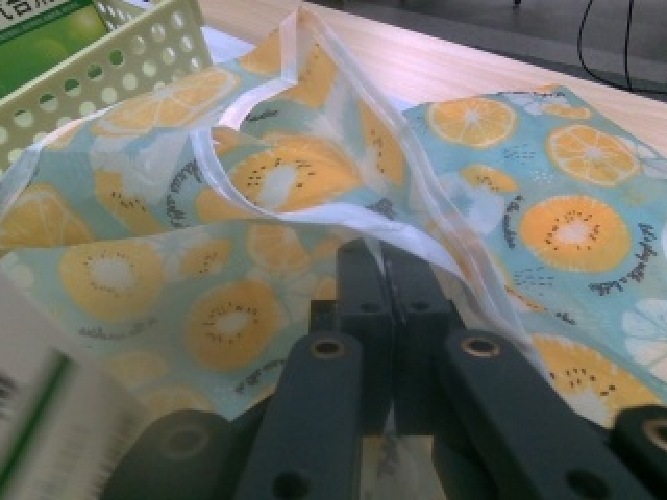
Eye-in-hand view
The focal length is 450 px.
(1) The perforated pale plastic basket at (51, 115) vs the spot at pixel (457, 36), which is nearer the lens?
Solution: The perforated pale plastic basket at (51, 115).
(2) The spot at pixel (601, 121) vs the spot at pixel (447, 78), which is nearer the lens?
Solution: The spot at pixel (601, 121).
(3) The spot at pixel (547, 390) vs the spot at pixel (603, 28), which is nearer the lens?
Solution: The spot at pixel (547, 390).
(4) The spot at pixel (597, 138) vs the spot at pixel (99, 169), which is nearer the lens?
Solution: The spot at pixel (99, 169).
